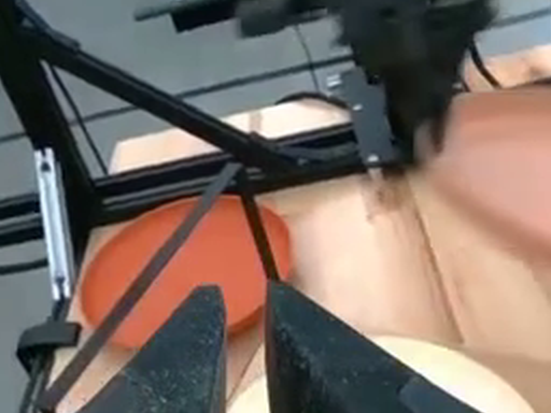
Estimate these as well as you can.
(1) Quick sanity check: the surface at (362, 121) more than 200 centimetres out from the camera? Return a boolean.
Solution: false
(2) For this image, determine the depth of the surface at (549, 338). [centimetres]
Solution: The depth is 51.1 centimetres.
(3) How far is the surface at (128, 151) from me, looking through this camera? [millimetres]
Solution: It's 851 millimetres away.
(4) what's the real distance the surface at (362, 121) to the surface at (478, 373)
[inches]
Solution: 14.4 inches
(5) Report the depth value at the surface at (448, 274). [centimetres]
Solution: Its depth is about 58.1 centimetres.
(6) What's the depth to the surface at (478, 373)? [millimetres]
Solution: Looks like 426 millimetres.
